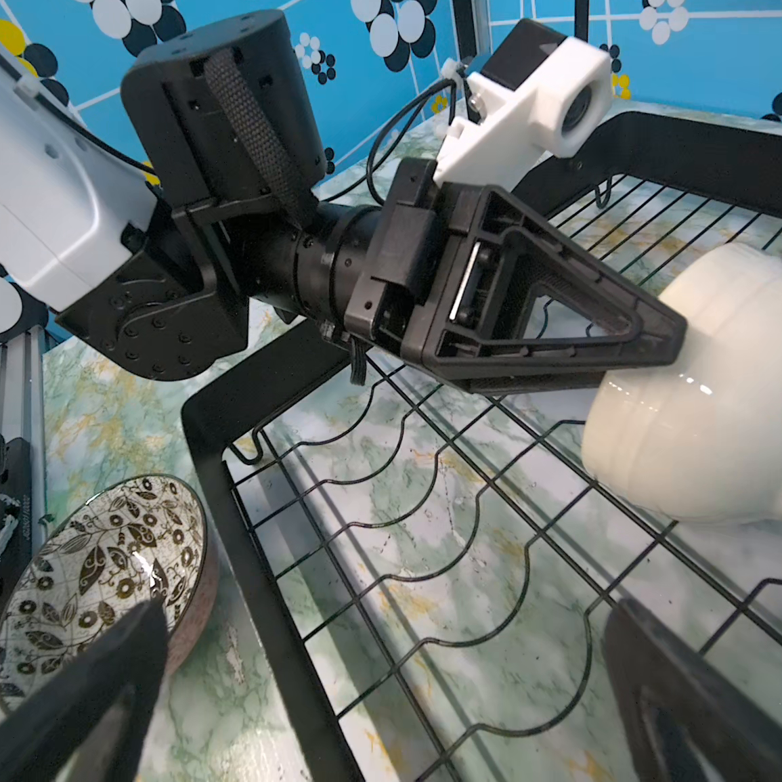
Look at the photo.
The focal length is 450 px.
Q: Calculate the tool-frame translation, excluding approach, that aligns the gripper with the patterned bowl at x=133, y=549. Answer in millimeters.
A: Go 155 millimeters left and 139 millimeters down.
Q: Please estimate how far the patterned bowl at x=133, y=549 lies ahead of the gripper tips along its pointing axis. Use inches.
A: The patterned bowl at x=133, y=549 is 5.8 inches ahead.
